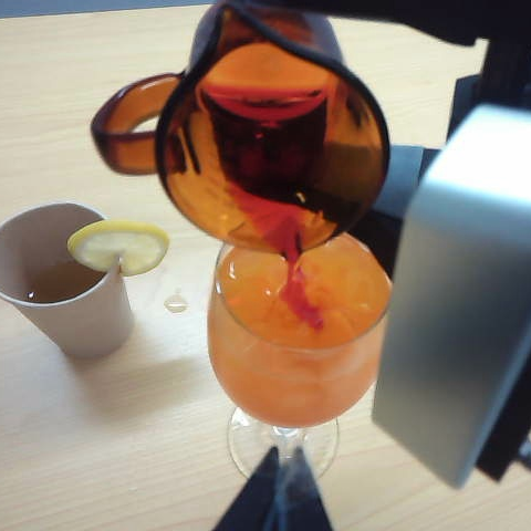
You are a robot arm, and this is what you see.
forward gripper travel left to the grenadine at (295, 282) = 9.5 cm
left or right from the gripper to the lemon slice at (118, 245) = left
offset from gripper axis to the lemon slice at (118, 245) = left by 11.5 cm, then down by 5.0 cm
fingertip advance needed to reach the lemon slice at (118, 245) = 19.3 cm
